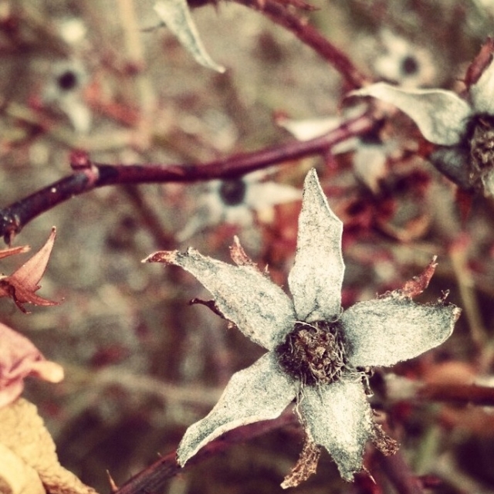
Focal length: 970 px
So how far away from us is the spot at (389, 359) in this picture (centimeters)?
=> 11.6
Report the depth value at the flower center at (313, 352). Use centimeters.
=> 11.8
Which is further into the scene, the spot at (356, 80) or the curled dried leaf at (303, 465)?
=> spot at (356, 80)
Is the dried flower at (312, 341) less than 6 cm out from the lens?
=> No
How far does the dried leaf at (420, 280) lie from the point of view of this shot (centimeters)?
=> 11.6
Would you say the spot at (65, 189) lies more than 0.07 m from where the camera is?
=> Yes
